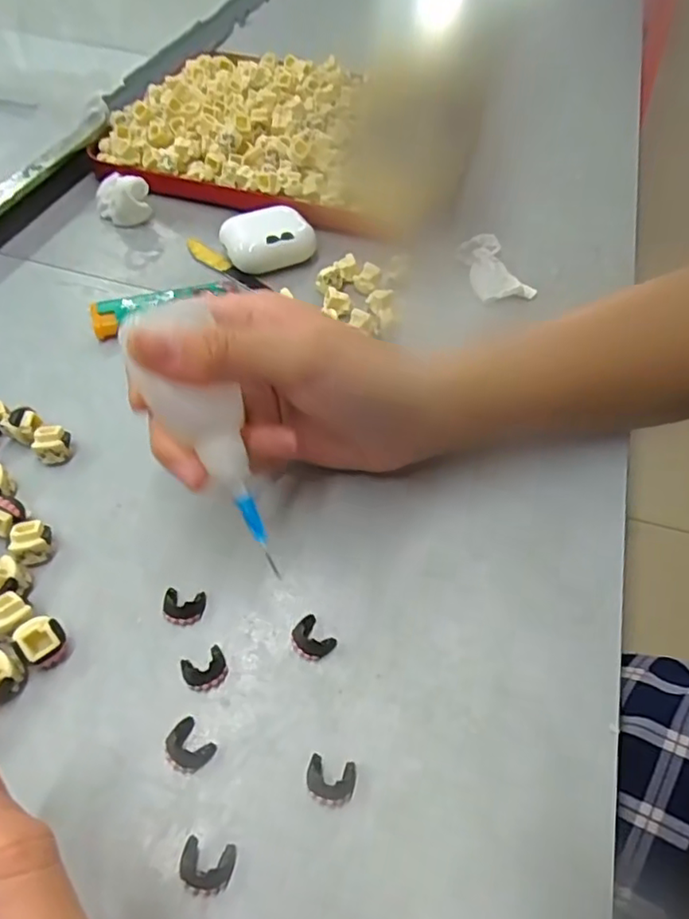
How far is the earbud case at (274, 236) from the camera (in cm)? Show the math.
Edge pixels: (225, 252), (314, 230)
True size ~ 5.5 cm
Apparent size = sqrt((314 - 225)**2 + (252 - 230)**2) = 92 px
Focal length ~ 610 px
Distance from the camera = focal length * true size / apparent size = 610 * 5.5 / 92 = 36.5 cm
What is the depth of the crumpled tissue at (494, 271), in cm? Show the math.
Edge pixels: (478, 234), (528, 300)
True size ~ 4.9 cm
Apparent size = sqrt((528 - 478)**2 + (300 - 234)**2) = 83 px
Distance from the camera = focal length * true size / apparent size = 610 * 4.9 / 83 = 36.0 cm
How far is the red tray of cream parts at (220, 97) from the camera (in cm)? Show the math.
Edge pixels: (95, 144), (464, 173)
True size ~ 27.8 cm
Apparent size = sqrt((464 - 95)**2 + (173 - 144)**2) = 370 px
Distance from the camera = focal length * true size / apparent size = 610 * 27.8 / 370 = 45.8 cm
